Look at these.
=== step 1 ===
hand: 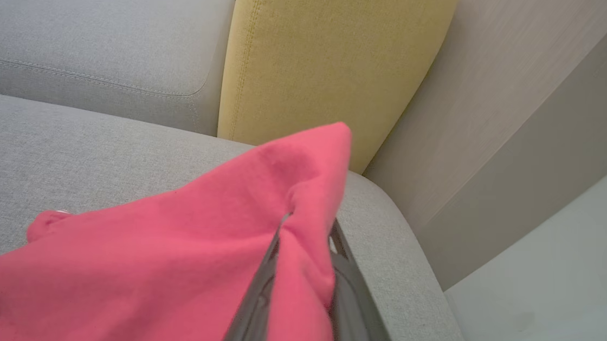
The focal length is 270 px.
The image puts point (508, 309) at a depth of 0.457m.
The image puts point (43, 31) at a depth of 0.451m.
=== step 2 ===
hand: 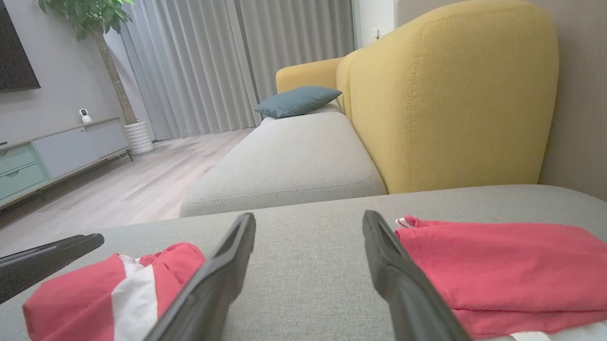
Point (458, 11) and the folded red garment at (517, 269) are 0.479m apart.
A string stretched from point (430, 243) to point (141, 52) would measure 4.515m.
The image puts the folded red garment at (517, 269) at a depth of 0.227m.
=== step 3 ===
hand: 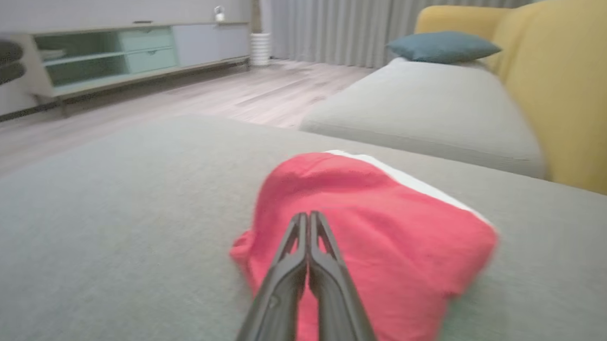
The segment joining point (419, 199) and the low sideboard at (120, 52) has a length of 2.399m.
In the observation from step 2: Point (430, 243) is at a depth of 0.256m.
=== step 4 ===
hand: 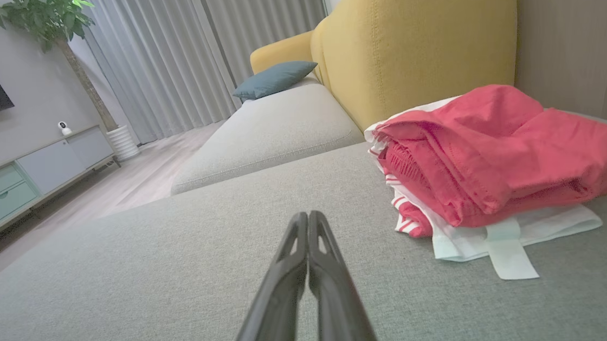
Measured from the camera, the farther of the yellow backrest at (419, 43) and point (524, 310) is the yellow backrest at (419, 43).
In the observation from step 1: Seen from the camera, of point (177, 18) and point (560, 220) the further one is point (177, 18).
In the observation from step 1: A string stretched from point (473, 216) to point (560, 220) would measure 0.201m.
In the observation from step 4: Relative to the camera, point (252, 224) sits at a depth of 0.311m.
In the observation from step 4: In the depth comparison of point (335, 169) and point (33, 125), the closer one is point (335, 169).
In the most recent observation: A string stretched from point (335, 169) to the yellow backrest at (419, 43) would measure 0.334m.
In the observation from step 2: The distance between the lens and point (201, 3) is 3.543m.
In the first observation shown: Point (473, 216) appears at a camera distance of 0.404m.
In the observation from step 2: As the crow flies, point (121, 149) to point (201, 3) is 2.094m.
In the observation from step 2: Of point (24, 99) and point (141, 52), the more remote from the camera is point (141, 52).
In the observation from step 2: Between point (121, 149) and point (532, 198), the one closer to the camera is point (532, 198).
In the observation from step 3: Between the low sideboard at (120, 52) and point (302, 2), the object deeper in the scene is point (302, 2).
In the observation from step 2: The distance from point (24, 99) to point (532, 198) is 3.423m.
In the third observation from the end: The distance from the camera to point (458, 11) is 0.505m.
